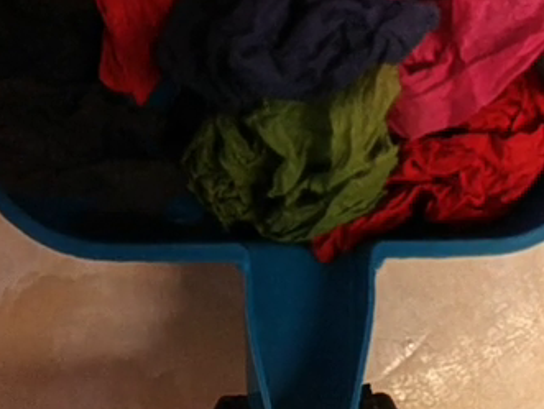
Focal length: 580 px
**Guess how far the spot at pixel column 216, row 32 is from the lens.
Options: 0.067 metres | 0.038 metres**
0.067 metres

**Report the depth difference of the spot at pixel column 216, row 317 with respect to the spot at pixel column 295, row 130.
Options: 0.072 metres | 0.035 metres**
0.035 metres

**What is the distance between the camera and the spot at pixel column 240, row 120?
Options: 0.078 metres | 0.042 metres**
0.078 metres

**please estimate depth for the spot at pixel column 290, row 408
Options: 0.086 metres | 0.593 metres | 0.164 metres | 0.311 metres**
0.086 metres

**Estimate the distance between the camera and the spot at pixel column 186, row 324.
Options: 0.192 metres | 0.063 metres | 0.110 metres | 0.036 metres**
0.110 metres

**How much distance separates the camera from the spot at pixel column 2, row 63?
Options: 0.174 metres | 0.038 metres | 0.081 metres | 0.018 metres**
0.081 metres

